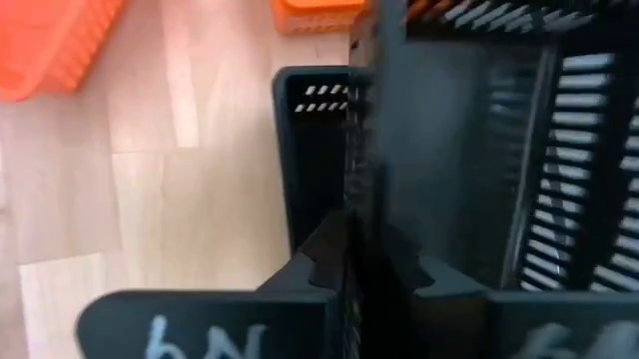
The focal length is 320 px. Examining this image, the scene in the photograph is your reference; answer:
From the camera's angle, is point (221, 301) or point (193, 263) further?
point (193, 263)

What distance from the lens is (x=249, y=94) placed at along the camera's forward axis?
0.674 ft

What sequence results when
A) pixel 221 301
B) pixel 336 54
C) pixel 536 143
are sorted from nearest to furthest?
pixel 221 301 < pixel 536 143 < pixel 336 54

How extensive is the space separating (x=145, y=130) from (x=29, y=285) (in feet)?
0.324

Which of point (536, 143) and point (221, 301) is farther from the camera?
point (536, 143)

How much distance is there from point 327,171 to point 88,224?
0.139m

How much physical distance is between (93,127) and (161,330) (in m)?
0.185

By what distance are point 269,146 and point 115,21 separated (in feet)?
0.371

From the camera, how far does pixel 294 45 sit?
0.216m

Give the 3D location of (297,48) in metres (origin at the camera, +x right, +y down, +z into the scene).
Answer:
(-0.014, -0.088, 0.217)

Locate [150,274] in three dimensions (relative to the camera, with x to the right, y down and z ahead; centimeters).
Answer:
(-9.5, 5.4, 18.4)

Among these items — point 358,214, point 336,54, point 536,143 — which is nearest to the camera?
point 358,214

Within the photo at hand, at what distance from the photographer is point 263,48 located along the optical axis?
209 millimetres

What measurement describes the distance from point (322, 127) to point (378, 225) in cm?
13.5

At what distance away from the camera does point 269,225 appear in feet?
0.687

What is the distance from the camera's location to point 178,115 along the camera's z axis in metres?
0.192

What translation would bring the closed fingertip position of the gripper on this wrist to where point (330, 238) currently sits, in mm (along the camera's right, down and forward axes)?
(-7, -3, -24)

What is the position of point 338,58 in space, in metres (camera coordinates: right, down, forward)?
(0.015, -0.085, 0.226)

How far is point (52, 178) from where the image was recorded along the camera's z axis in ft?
0.560

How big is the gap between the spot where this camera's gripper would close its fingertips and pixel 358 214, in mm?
18

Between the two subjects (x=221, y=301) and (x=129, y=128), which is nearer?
(x=221, y=301)

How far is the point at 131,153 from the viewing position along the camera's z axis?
0.602 ft

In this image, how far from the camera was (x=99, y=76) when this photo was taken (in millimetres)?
182

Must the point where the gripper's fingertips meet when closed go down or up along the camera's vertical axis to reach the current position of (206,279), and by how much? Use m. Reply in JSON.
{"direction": "down", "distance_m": 0.042}

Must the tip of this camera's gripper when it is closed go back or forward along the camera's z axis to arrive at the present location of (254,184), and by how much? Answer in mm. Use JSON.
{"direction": "forward", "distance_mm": 97}

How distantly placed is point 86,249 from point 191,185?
0.209 ft

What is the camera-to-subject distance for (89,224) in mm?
175
